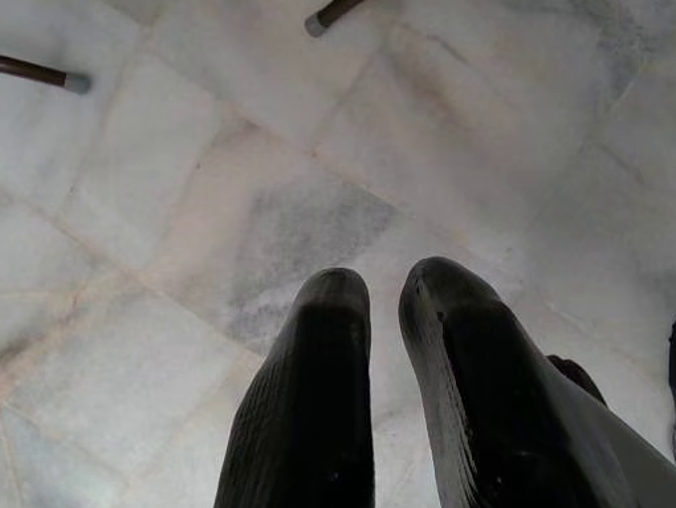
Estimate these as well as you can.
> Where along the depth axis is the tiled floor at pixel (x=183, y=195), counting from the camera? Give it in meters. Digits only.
0.72
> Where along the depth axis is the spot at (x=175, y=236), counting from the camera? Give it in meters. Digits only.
0.72
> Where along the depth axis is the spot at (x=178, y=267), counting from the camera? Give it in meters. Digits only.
0.71
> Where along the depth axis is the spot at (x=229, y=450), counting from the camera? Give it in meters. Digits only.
0.07
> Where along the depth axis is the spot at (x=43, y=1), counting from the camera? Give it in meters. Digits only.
0.79
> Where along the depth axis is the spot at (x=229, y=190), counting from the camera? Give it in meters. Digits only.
0.71
